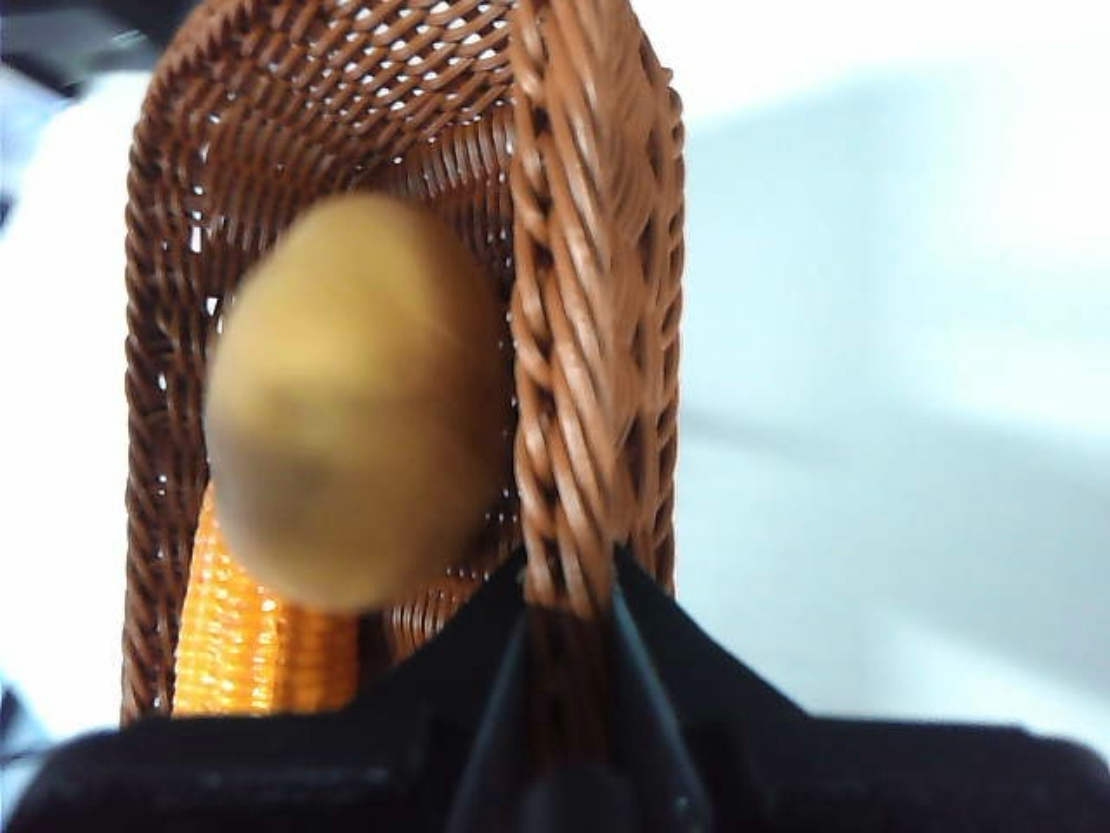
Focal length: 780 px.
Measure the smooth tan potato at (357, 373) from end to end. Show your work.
Actual size ≈ 9.8 cm
Edges: (357, 196), (357, 609)
Size in the image = 609 − 196 = 413 px
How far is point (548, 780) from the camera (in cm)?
9.0
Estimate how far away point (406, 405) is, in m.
0.170
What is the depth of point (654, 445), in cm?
13.4
